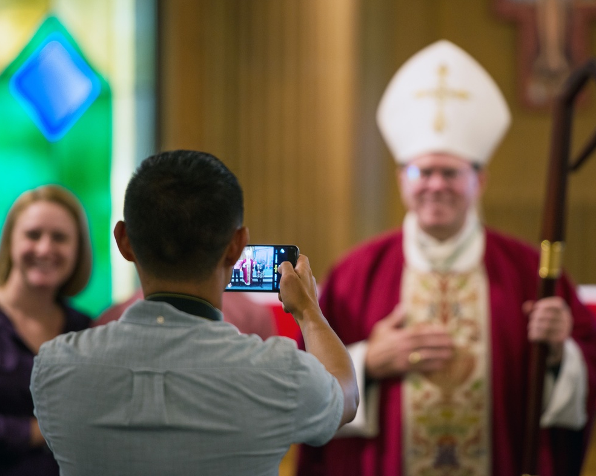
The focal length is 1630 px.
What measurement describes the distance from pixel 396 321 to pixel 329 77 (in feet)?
12.5

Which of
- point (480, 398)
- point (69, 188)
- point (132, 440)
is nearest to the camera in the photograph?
point (132, 440)

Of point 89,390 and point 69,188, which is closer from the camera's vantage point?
point 89,390

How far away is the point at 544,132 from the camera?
36.3ft

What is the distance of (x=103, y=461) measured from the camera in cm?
227

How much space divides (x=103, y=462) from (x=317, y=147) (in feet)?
24.8

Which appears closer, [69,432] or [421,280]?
[69,432]

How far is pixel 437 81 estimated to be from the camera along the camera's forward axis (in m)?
6.83

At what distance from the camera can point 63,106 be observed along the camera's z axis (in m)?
10.1

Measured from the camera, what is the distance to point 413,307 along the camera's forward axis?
20.7 ft

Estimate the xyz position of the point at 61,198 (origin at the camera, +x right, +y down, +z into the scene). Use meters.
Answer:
(-0.80, -0.14, 5.50)

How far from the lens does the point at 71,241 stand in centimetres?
546

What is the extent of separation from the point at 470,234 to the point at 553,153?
4.04 feet

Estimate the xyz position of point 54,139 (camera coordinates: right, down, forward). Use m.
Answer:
(-1.50, -0.61, 10.03)

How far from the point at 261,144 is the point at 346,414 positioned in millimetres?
7435

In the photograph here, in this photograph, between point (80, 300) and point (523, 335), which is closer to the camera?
point (523, 335)

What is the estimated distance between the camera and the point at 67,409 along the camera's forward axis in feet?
7.55

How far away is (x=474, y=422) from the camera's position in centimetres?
605

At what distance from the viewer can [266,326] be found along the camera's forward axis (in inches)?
216

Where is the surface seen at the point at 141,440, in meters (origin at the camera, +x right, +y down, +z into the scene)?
(-0.22, 0.28, 2.24)

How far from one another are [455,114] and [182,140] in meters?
3.59

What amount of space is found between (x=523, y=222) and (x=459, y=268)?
15.4 ft

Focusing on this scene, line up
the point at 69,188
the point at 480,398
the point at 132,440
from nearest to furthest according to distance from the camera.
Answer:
the point at 132,440 < the point at 480,398 < the point at 69,188
